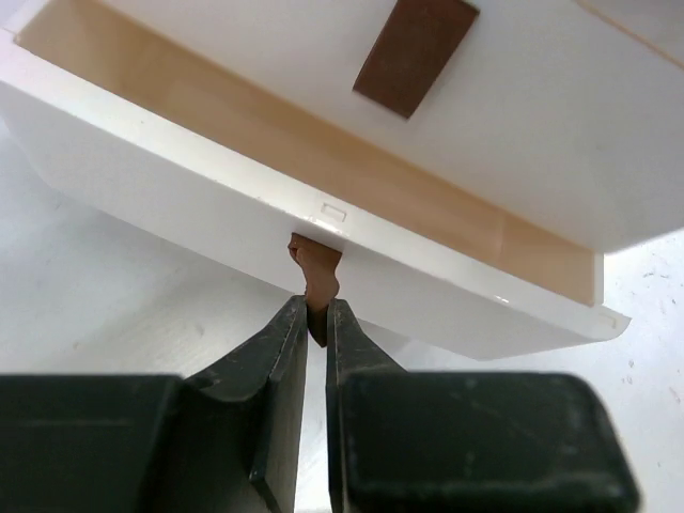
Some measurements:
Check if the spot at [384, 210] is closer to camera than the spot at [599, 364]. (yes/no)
yes

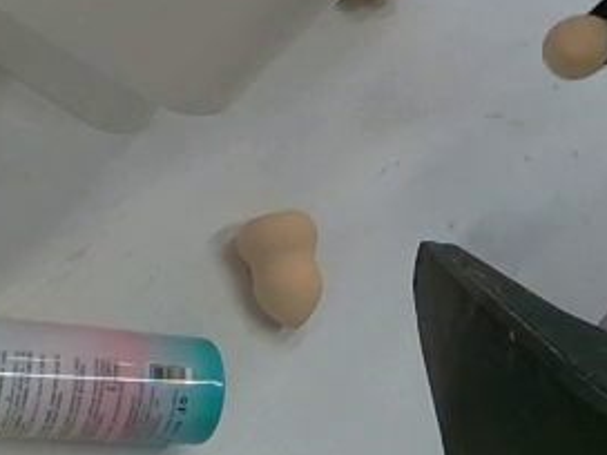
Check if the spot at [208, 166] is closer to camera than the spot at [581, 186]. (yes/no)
yes

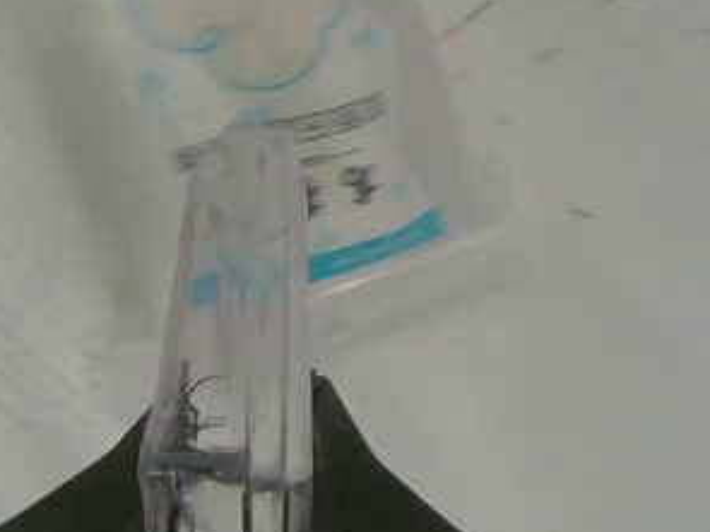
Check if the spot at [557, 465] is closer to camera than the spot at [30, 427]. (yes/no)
no

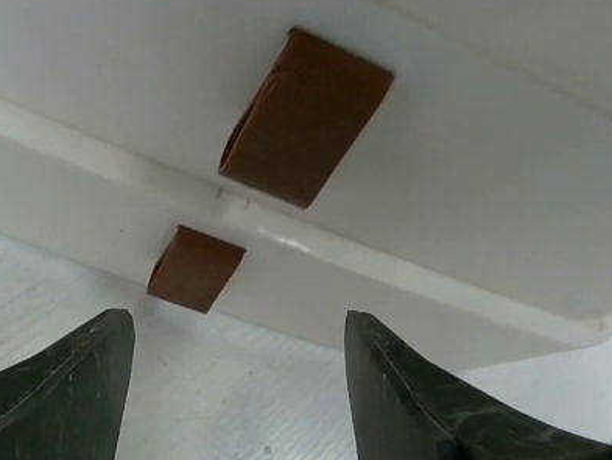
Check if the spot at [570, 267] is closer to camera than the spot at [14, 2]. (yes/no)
no

